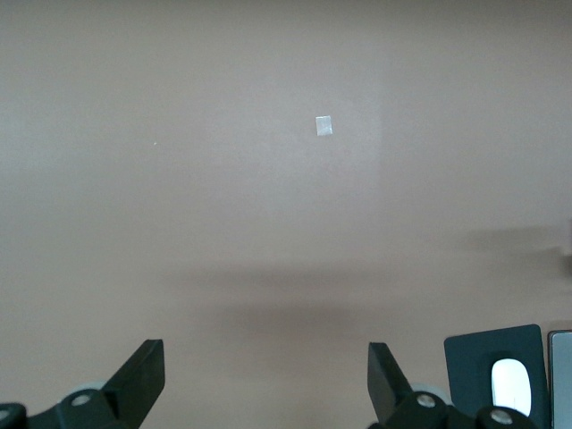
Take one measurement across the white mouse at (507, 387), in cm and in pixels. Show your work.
True size ≈ 6.1 cm
Edge pixels: (492, 387), (530, 387)
Size in the image = 530 - 492 = 38 px
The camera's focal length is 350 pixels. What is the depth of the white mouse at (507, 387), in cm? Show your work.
Distance = focal length · true size / size in the image = 350 · 6.1 / 38 = 56.2 cm
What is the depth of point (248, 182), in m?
0.568
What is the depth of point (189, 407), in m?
0.604
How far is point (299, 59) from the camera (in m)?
0.548
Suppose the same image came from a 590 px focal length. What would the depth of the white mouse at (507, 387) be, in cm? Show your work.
Distance = focal length · true size / size in the image = 590 · 6.1 / 38 = 94.7 cm
